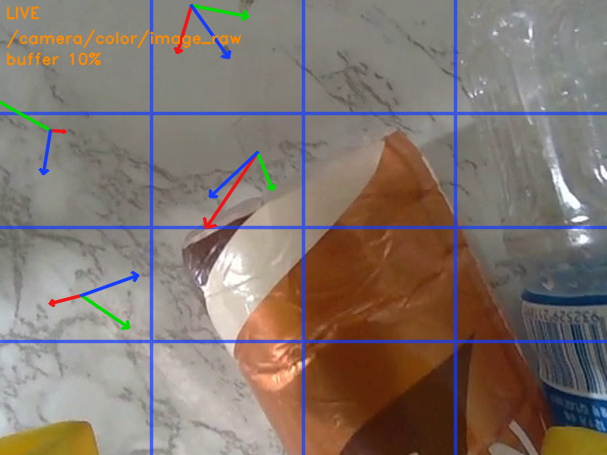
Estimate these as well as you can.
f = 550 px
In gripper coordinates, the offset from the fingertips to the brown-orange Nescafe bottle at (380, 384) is 11 mm right, 7 mm up and 10 mm forward.
